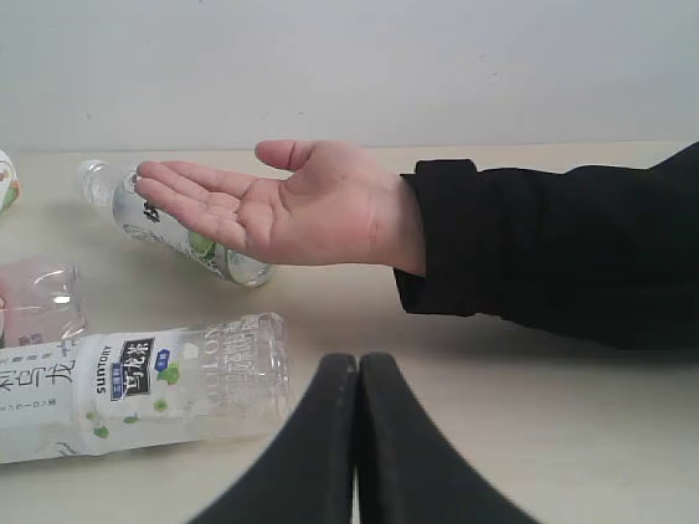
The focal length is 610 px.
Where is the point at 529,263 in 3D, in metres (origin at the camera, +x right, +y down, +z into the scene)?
(0.091, 0.001, 0.310)

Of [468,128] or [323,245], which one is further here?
[468,128]

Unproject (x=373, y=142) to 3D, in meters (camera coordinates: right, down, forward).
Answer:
(0.027, -0.136, 0.687)

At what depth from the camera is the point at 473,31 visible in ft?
1.977

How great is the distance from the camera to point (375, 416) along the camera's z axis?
0.092m

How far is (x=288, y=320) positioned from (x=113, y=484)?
0.503 ft

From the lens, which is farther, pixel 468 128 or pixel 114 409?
pixel 468 128

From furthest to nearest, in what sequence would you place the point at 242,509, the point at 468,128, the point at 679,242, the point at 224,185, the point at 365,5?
the point at 468,128 > the point at 365,5 > the point at 224,185 > the point at 679,242 > the point at 242,509

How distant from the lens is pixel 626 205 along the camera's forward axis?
305 mm

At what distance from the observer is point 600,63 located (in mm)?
612

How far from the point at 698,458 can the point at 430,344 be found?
0.531 feet

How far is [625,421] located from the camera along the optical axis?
1.164ft

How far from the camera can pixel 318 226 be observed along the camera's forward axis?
12.44 inches

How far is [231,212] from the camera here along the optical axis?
0.339m

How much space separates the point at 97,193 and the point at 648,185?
0.429m

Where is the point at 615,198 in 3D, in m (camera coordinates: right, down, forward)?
(0.134, -0.032, 0.307)

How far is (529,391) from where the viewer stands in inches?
14.79

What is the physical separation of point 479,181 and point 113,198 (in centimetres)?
32.3

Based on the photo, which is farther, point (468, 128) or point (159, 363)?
point (468, 128)

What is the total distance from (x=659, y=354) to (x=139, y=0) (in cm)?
56.7

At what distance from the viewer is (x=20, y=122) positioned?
710 millimetres

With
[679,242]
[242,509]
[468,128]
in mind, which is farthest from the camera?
[468,128]

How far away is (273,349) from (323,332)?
0.345ft
